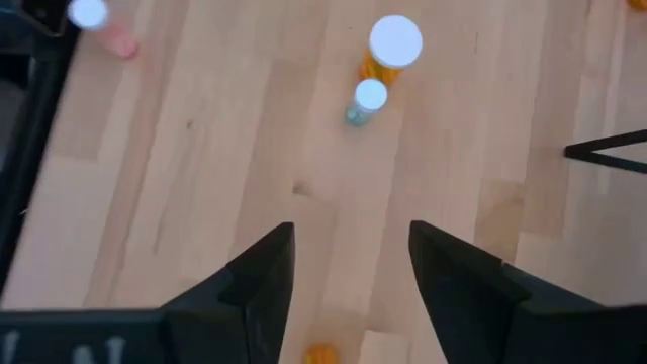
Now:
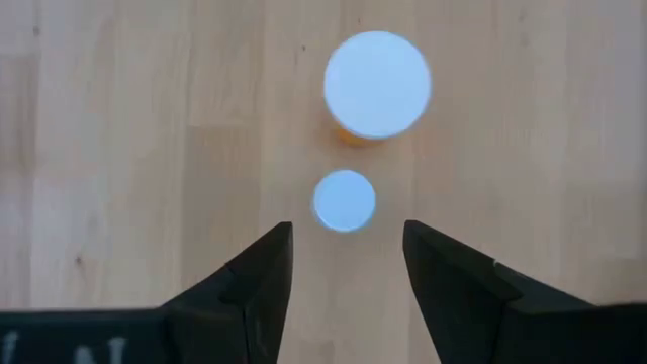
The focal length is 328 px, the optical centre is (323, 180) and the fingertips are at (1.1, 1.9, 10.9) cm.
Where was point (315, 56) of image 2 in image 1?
[357, 32]
